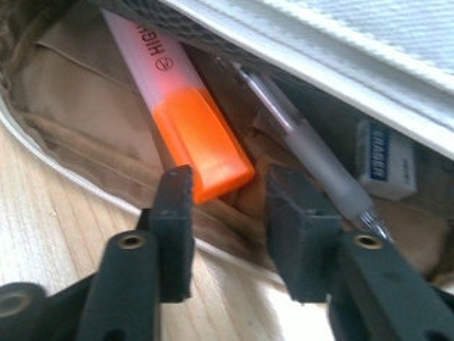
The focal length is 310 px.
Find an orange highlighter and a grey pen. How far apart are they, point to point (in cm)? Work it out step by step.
Orange highlighter: pixel (194, 131), depth ≈ 10.2 cm
Grey pen: pixel (351, 199), depth ≈ 11.3 cm
Difference across the image ≈ 6.1 cm
Depth difference = 11.3 − 10.2 = 1.1 cm
Distance = √(difference across the image² + depth difference²) = √(6.1² + 1.1²) = 6.2 cm
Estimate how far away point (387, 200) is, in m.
0.120
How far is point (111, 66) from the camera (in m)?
0.143
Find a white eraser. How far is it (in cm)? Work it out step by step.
Location: (385, 147)
Opposite edges: (358, 161), (412, 157)
Apparent size = √((412 − 358)² + (161 − 157)²) = 54 px
Actual size ≈ 2.0 cm
Distance from the camera = focal length × actual size ÷ apparent size = 310 × 2.0 ÷ 54 = 11.5 cm
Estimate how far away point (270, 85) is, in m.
0.130
